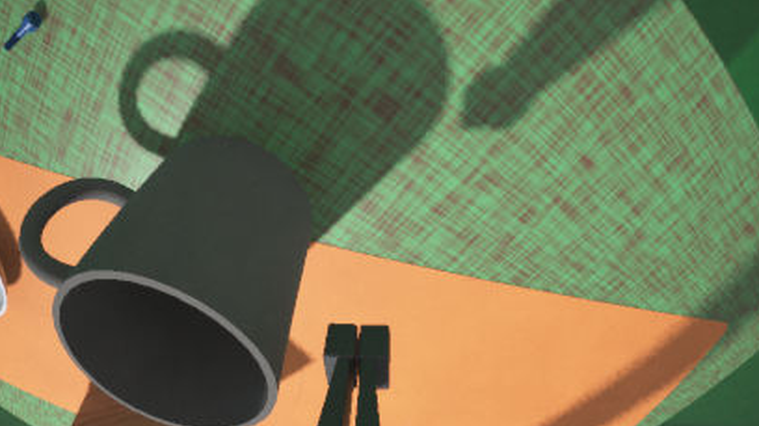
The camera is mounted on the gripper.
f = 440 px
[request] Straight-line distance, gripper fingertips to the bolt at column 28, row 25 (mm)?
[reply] 201
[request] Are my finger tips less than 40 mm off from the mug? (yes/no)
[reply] No
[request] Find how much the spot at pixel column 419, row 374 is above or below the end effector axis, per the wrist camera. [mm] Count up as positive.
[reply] -123
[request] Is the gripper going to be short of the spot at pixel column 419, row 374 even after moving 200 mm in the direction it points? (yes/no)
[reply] No
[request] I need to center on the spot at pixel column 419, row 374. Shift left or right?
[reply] right
